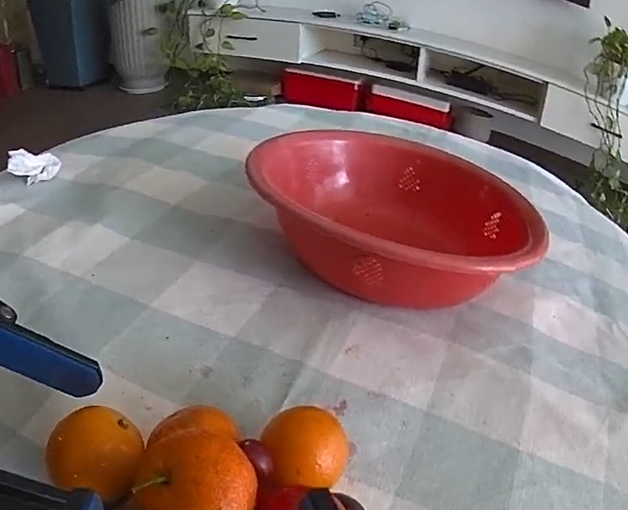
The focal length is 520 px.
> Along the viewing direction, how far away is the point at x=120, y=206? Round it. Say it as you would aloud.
thirty-seven centimetres
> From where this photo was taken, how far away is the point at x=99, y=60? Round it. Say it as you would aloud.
two hundred forty-three centimetres
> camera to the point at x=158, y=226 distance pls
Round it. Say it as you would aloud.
thirty-five centimetres
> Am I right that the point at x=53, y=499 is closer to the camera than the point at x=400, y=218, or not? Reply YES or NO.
YES
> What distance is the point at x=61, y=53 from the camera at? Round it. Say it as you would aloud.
two hundred thirty-one centimetres
